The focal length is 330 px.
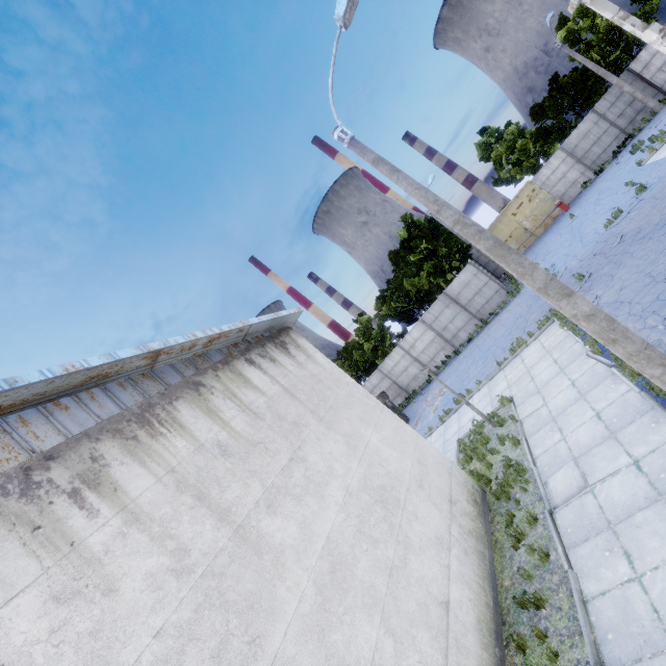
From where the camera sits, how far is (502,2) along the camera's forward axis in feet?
251

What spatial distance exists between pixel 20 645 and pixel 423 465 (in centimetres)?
821

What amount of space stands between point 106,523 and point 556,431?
34.2ft

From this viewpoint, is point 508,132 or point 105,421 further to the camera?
point 508,132

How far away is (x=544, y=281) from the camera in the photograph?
646 cm

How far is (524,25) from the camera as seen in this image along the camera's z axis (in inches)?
2987

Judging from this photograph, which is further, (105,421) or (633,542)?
(633,542)

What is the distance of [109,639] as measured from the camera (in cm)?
356

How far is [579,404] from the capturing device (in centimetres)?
926

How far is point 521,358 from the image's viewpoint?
47.9ft

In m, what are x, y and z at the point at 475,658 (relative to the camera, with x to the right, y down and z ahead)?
(2.46, 5.62, 5.76)

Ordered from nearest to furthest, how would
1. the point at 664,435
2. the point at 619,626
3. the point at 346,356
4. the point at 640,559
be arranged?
the point at 619,626, the point at 640,559, the point at 664,435, the point at 346,356

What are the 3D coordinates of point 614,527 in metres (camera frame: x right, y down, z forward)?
(5.13, 3.54, 6.07)

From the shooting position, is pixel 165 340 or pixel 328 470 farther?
pixel 328 470

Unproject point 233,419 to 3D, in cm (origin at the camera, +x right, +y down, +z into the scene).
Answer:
(-201, 176, 674)

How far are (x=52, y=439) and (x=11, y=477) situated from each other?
24.6 inches

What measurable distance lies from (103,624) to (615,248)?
63.5 feet

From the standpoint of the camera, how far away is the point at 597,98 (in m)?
28.5

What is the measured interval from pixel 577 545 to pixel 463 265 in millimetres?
22471

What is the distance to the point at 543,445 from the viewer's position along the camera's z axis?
9305mm

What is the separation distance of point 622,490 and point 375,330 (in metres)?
23.5

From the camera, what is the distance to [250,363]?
8.40m

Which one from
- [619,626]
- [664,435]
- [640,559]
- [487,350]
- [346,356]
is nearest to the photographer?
[619,626]
